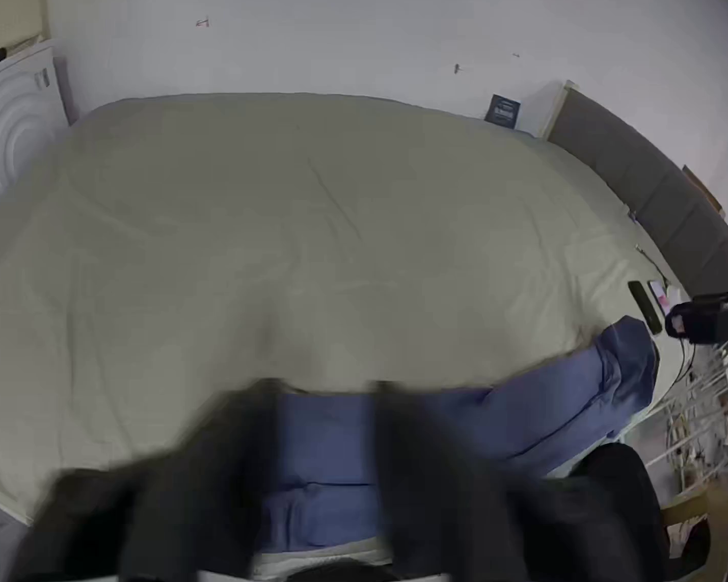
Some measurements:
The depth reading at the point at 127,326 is 25.1 centimeters.
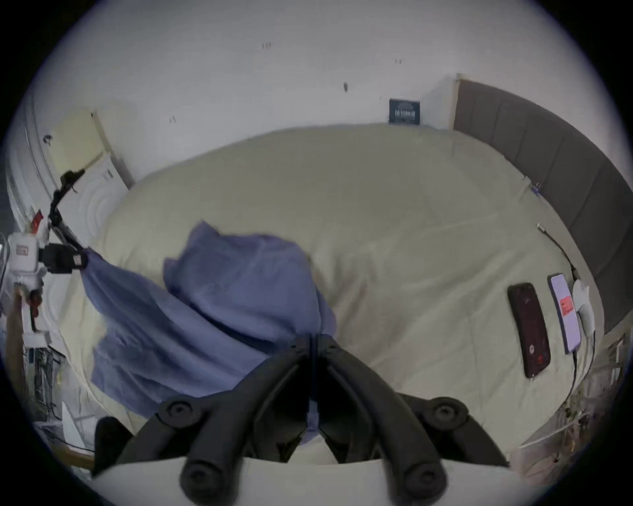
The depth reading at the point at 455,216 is 28.4 centimeters.
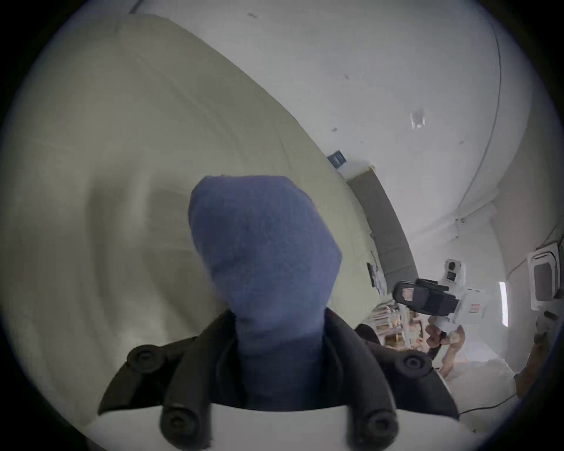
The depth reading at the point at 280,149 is 42.8 centimeters.
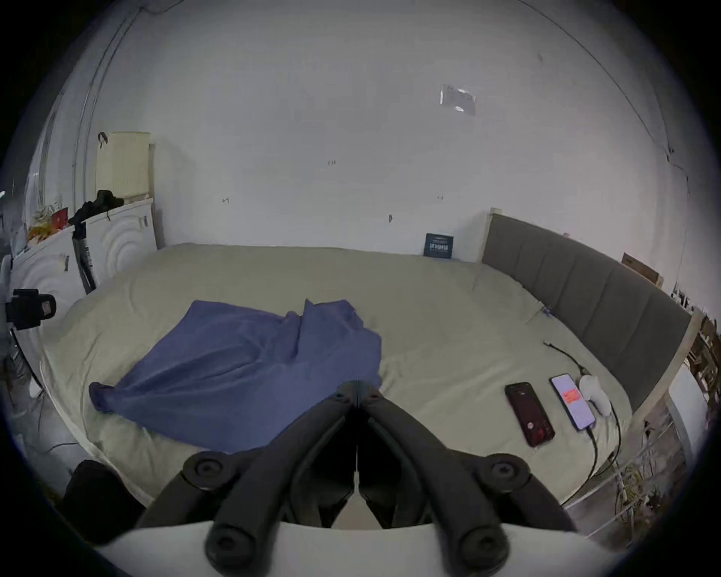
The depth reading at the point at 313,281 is 72.7 centimeters.
